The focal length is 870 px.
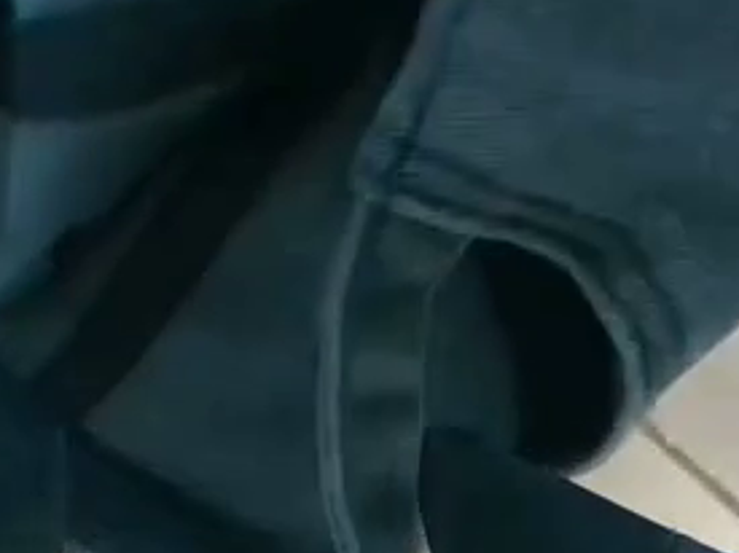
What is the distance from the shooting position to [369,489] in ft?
0.389

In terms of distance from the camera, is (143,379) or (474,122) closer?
(474,122)

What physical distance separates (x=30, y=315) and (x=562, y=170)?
104mm

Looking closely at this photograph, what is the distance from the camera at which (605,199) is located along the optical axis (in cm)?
11.5

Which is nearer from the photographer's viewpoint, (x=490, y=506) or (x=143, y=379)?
(x=490, y=506)

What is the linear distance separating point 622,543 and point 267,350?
0.092 metres

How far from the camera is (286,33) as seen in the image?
159 mm

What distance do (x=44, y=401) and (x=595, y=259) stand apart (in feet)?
0.338

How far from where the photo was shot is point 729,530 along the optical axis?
0.153 m

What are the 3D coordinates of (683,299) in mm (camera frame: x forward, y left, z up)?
(122, -39, -3)

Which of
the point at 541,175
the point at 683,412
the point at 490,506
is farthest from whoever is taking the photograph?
the point at 683,412

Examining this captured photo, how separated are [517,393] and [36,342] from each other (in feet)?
0.294

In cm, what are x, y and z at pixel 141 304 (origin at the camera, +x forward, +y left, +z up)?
(16.4, 4.4, -0.5)

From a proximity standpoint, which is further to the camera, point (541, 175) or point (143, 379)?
point (143, 379)

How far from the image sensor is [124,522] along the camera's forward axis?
5.62 inches

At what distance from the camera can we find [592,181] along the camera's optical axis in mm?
114

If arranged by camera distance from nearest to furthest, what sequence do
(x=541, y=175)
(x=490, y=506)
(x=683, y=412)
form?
1. (x=490, y=506)
2. (x=541, y=175)
3. (x=683, y=412)

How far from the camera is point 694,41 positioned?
11.5 cm

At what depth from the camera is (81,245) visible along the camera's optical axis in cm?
16.3

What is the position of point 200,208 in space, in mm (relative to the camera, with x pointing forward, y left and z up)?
(163, 32, 13)

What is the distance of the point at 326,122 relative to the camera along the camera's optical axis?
0.160 meters

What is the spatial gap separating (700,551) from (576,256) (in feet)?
0.145
